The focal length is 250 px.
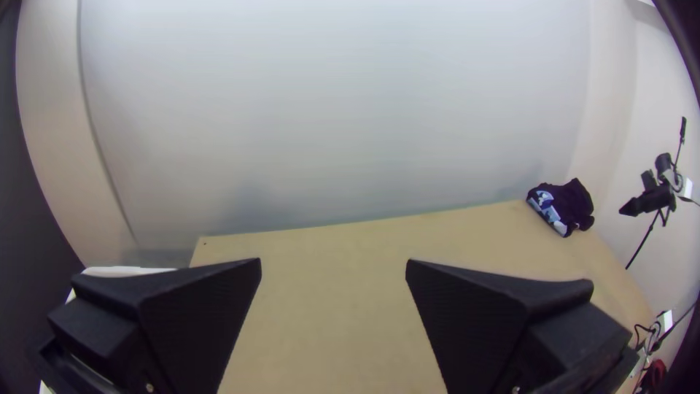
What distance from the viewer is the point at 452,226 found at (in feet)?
1.942

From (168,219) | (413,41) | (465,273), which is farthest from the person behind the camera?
(168,219)

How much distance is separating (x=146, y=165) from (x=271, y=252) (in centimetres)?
46.0

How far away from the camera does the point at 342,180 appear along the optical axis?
27.05 inches

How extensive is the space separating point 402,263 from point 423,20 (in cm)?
58.0

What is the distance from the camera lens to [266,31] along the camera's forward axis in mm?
459

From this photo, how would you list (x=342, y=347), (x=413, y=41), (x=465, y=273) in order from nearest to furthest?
(x=465, y=273) → (x=342, y=347) → (x=413, y=41)

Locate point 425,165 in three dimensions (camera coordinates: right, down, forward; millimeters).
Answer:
(270, -104, 691)

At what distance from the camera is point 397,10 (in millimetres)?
453

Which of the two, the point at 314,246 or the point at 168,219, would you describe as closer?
the point at 314,246

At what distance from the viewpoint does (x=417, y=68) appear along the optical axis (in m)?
0.538

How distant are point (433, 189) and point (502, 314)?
2.444 feet

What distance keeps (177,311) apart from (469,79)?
750 mm

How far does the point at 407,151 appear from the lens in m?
0.661

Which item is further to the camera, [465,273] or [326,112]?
[326,112]

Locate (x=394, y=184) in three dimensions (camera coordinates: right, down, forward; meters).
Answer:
(0.179, -0.051, 0.713)

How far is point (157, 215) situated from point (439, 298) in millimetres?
842

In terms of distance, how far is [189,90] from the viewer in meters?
0.502

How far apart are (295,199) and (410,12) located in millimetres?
585

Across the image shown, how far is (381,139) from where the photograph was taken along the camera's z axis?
2.086 feet

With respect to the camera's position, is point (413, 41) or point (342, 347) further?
point (413, 41)

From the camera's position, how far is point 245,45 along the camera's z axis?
46.9 cm

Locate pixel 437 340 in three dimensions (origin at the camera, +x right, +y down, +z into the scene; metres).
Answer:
(0.039, 0.052, 0.078)
